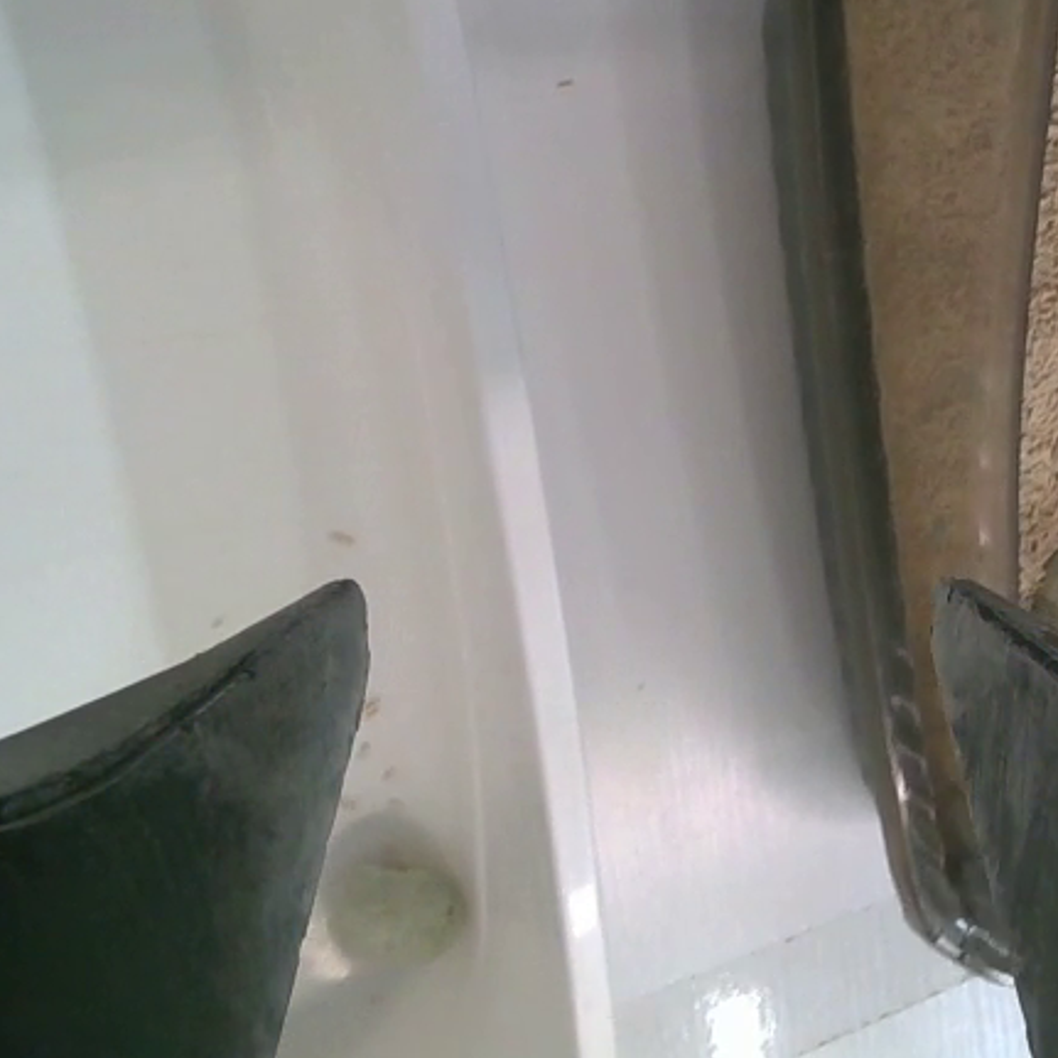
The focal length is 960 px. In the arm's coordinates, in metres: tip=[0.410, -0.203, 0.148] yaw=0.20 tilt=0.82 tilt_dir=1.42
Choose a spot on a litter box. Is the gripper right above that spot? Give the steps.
Litter box: at (840, 389)
Where the gripper would land: (497, 504)
Offset right in the picture ≈ 0.077 m
Offset up in the picture ≈ 0.031 m
Picture right, in the arm's axes = (cos(yaw), sin(yaw)) = (cos(0.20), sin(0.20)) = (0.980, 0.199)
Picture up, in the arm's axes = (-sin(yaw), cos(yaw)) = (-0.199, 0.980)
Move = offset right × picture right + offset up × picture up = 0.077 × (0.980, 0.199) + 0.031 × (-0.199, 0.980) = (0.069, 0.046) m
Target = tip + move = (0.410, -0.203) + (0.069, 0.046) = (0.479, -0.157) m
Distance to move = √(0.069² + 0.046²) = 0.083 m
Lined up (within 0.02 m)? 0.083 ≥ 0.02, so no
